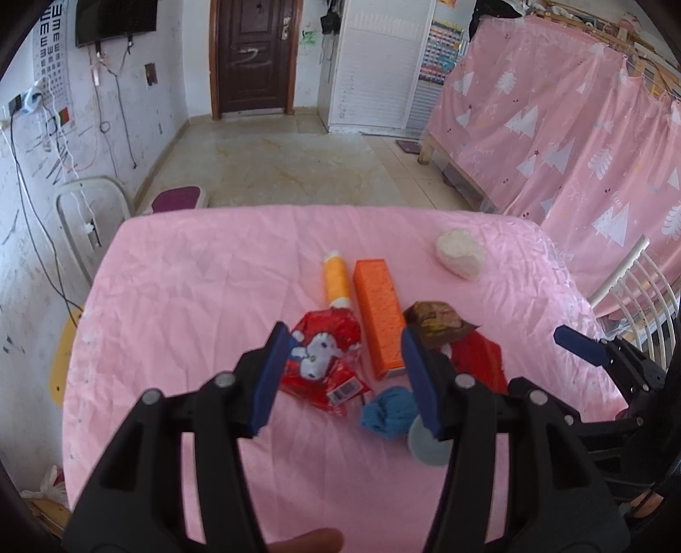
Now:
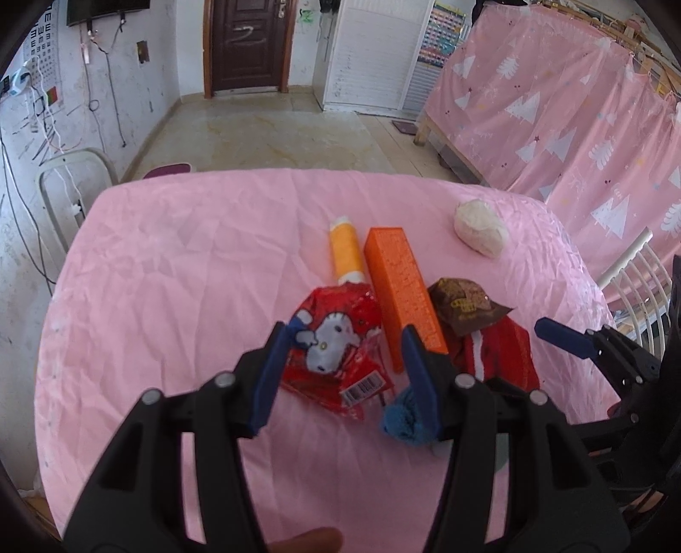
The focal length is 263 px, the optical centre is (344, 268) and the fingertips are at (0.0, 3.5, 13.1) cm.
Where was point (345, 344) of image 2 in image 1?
[330, 357]
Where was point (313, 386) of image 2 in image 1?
[306, 389]
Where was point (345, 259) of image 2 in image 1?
[335, 287]
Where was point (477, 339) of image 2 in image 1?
[447, 352]
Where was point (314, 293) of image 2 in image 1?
[306, 316]
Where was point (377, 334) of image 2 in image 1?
[358, 348]
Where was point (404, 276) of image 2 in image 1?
[383, 301]
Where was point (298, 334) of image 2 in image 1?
[293, 350]
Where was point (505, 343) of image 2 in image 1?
[474, 355]
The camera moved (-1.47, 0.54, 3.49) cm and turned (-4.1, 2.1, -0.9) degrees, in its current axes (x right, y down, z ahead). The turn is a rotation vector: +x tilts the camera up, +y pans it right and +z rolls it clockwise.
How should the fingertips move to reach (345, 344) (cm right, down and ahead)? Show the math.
Match in image 1: (330, 357)
Lens distortion: small
Without the rotation = (330, 357) rotated by (4.1, -2.1, 0.9) degrees = (319, 336)
Parallax in x = 319 - 345 = -26 px
Pixels from centre = 319 - 344 = -25 px
Depth = (focal length × move right - pixels from centre × move ahead) / parallax = (263 × (-1.47) - (-25) × 3.49) / (-26) = (-386.61 - (-87.25)) / (-26) = -299.36 / (-26) = 11.5 cm
Right of the camera = (x - centre x) × depth / focal length = (345 - 344) × 11.5 / 263 = 0.0 cm
Down from the camera = (y - centre y) × depth / focal length = (344 - 268) × 11.5 / 263 = 3.3 cm
From the fingertips = (right, down, depth) - fingertips = (0.0, 3.3, 11.5) - (0.0, 3.5, 13.1) = (0.0, -0.2, -1.6) cm
Between the fingers? yes
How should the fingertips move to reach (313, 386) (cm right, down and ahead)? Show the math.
Match in image 1: (306, 389)
Lens distortion: too large to triangulate
Depth by eye ≈ 11.4 cm
Right of the camera ≈ -1.5 cm
Down from the camera ≈ 5.5 cm
From the fingertips = (right, down, depth) - fingertips = (-1.5, 5.5, 11.4) - (0.0, 3.5, 13.1) = (-1.5, 2.0, -1.7) cm
Between the fingers? maybe
